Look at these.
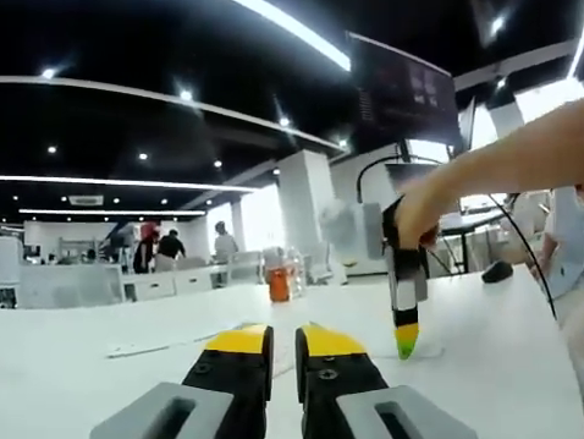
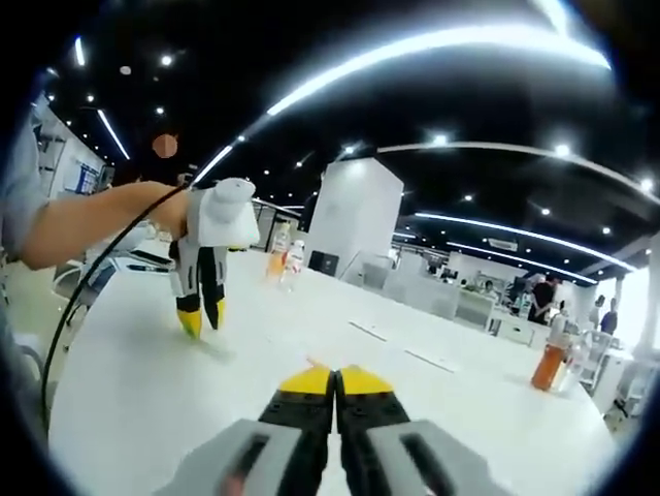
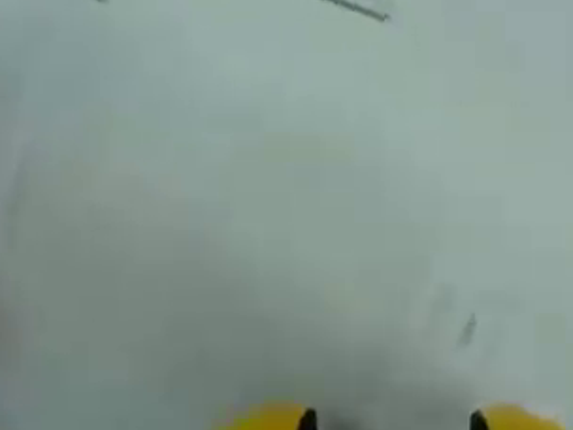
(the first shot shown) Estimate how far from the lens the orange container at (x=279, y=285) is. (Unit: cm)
79

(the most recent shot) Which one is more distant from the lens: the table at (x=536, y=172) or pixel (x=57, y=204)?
pixel (x=57, y=204)

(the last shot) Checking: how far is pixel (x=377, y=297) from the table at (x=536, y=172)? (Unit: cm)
7

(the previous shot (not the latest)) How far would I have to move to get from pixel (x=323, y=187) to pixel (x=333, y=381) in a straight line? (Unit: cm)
356

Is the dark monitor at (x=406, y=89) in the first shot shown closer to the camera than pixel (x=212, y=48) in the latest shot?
no

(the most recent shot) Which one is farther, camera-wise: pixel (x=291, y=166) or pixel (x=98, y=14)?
pixel (x=98, y=14)

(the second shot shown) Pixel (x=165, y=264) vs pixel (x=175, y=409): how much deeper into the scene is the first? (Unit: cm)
39

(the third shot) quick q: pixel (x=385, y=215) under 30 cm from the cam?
yes

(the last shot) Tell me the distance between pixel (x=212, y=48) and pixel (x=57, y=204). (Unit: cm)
10

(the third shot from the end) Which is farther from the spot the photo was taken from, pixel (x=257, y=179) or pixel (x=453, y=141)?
pixel (x=257, y=179)

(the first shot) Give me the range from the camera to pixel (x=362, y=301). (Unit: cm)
62

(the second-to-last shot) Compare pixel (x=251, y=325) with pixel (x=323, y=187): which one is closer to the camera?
pixel (x=251, y=325)

